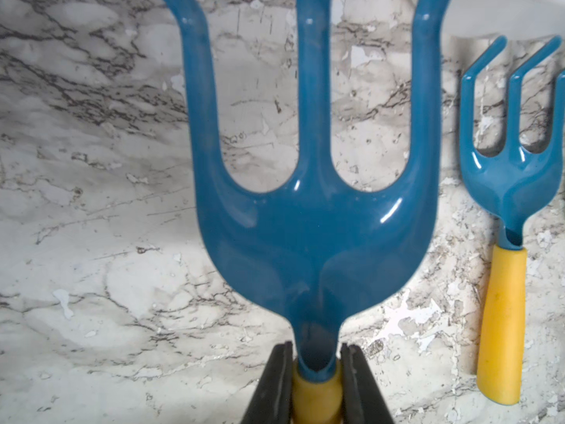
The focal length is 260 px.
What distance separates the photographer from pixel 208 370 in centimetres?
16.9

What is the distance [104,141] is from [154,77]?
3.8 centimetres

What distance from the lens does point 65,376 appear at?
0.165 metres

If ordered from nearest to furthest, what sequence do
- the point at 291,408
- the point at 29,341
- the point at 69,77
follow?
1. the point at 291,408
2. the point at 69,77
3. the point at 29,341

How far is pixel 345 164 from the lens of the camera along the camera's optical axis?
5.71 inches

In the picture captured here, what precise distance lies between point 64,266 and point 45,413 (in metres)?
0.086

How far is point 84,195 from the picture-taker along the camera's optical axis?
0.143 meters

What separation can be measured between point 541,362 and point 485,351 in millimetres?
74

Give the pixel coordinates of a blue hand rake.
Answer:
(312, 230)

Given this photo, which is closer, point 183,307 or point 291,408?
point 291,408

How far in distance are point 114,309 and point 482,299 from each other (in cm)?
23.3

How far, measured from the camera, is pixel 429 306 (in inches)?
6.64

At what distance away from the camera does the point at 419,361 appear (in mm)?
177

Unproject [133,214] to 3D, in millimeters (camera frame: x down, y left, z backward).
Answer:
(1, 76, -146)

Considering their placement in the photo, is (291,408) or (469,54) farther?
(469,54)

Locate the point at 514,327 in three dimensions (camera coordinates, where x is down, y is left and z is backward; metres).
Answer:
(0.068, -0.147, -0.150)

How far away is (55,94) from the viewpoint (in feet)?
0.436

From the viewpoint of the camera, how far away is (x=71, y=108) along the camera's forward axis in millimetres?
134
